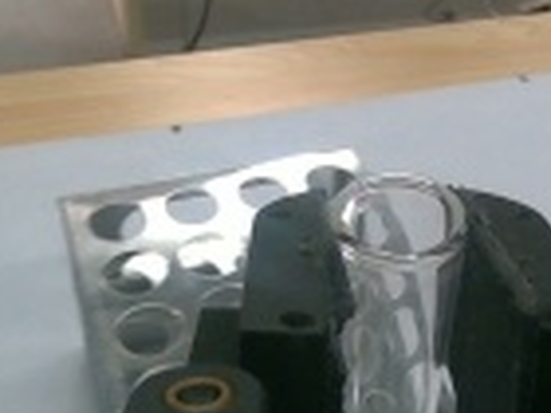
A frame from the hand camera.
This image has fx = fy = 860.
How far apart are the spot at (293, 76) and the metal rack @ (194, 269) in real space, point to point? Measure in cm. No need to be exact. 28 centimetres
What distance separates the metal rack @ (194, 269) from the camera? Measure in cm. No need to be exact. 25 centimetres
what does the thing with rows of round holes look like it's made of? It looks like shiny sheet metal.
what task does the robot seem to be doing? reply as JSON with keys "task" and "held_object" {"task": "moving a tube to or from a rack", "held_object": "clear glass tube"}
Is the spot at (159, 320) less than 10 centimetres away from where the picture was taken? no
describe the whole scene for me A dark gripper has a clear, open-topped tube between its jaws, with a shiny rack full of round holes just behind it. They're over a pale blue-grey surface with a light wood strip along the far side. The background past the strip is blurry, with a dark cable visible.
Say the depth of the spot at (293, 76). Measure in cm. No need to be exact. 51 centimetres
